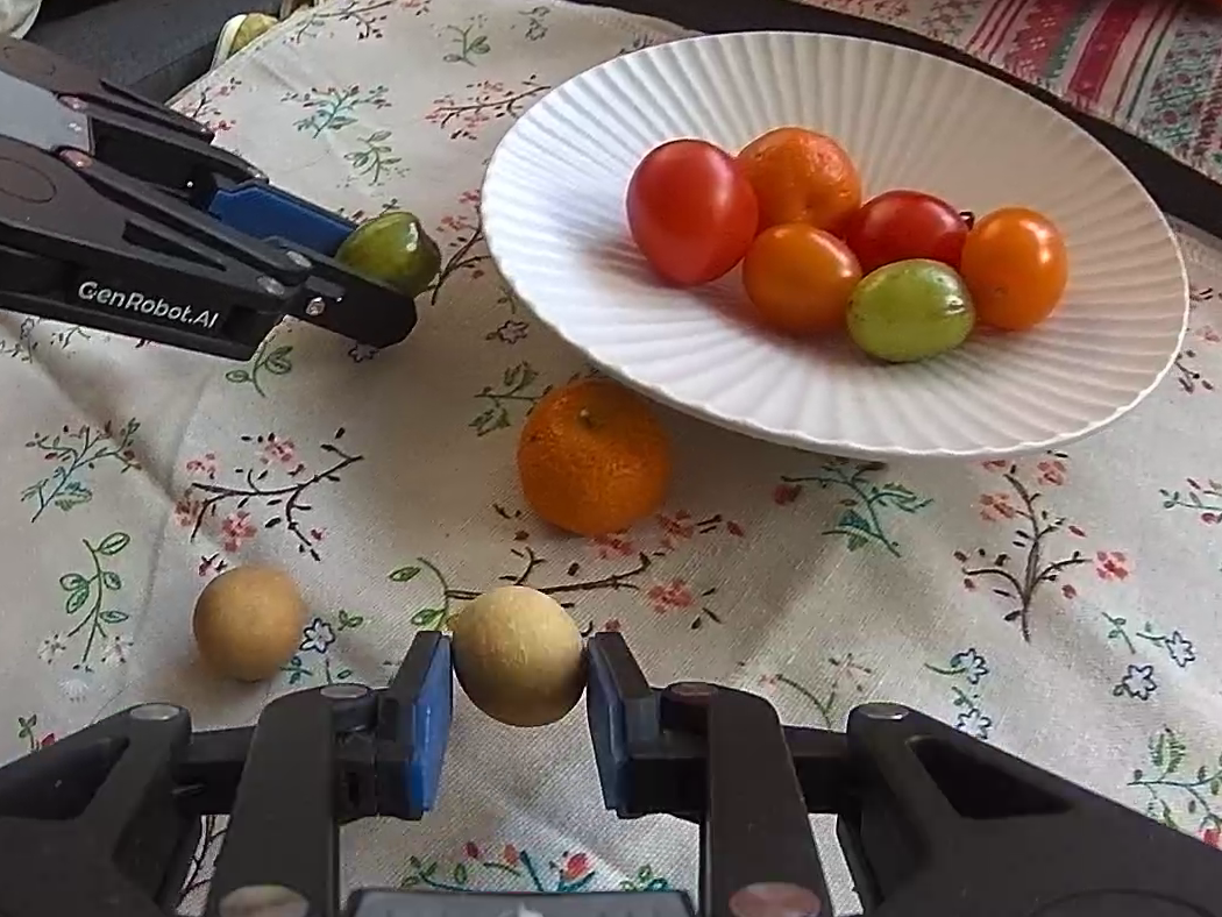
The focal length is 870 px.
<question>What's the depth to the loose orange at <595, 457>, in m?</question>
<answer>0.196 m</answer>
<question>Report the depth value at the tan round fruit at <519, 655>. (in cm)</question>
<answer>14.0 cm</answer>
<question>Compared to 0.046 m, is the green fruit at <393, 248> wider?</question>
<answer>no</answer>
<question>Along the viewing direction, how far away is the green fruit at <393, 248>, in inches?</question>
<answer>9.7 in</answer>
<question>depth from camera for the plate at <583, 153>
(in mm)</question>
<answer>272 mm</answer>
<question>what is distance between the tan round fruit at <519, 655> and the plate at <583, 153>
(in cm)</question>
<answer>18.8 cm</answer>
